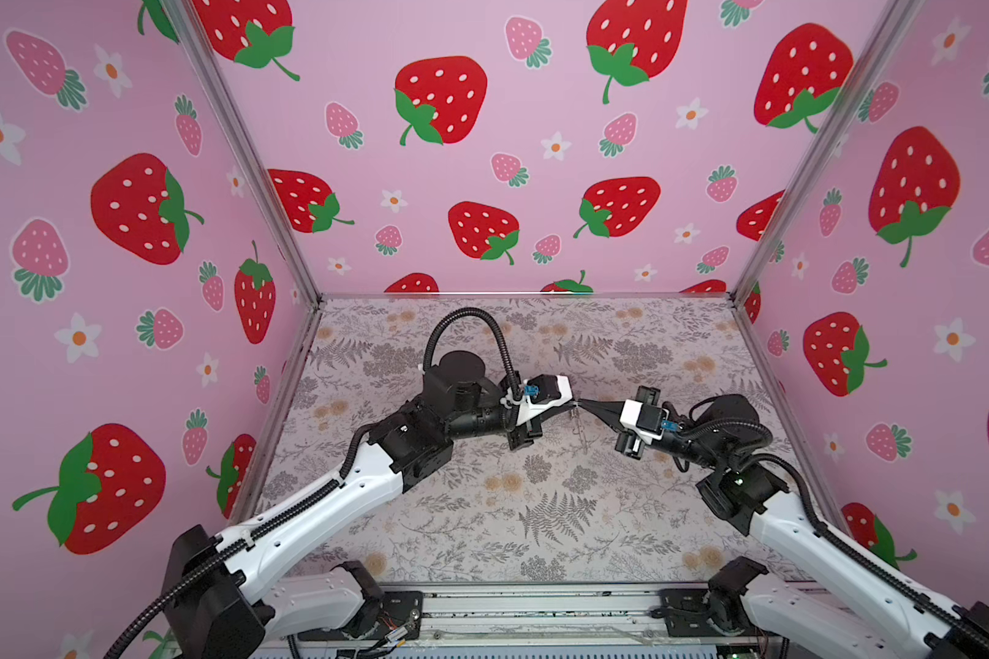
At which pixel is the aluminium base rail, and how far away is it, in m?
(583, 631), 0.746 m
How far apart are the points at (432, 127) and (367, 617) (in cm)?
88.7
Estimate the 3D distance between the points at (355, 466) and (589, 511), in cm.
53.6
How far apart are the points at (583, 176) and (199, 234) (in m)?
0.778
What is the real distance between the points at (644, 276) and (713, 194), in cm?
27.1
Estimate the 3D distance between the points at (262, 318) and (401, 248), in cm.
37.0
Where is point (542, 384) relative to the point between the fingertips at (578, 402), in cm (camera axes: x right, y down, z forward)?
-6.2, -3.8, -11.5
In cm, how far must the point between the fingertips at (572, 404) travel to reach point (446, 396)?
22.3
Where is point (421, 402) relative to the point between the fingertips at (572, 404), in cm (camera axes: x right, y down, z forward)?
-20.4, -1.8, -10.2
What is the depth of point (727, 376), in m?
1.077
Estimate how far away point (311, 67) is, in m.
0.831
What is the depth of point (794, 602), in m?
0.588
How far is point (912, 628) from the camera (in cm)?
42.0
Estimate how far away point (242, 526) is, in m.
0.434
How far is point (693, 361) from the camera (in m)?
1.106
